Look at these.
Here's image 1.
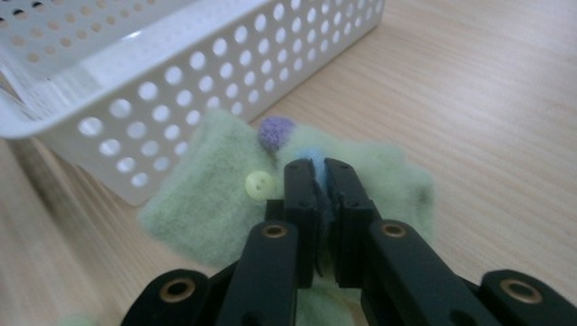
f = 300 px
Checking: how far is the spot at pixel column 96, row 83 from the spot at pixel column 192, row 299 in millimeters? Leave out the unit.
279
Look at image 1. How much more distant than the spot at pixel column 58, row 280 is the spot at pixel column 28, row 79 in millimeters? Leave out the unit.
92
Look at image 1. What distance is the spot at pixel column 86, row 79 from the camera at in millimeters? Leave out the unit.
269
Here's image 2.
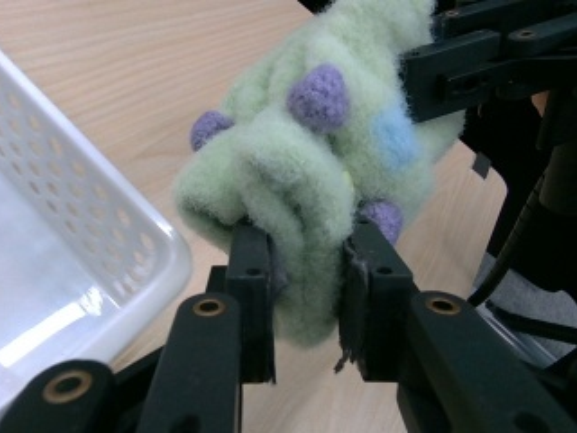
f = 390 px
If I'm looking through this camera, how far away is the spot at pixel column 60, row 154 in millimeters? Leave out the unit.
169
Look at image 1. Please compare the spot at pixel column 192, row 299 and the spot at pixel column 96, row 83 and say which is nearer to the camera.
spot at pixel column 192, row 299
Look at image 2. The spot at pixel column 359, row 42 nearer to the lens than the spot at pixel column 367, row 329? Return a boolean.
False
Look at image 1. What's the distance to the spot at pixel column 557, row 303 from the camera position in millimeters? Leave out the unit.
51
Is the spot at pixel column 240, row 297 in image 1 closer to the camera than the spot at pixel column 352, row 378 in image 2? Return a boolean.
True
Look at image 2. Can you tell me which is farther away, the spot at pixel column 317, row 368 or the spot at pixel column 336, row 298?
spot at pixel column 317, row 368
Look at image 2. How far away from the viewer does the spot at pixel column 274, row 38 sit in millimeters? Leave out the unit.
447
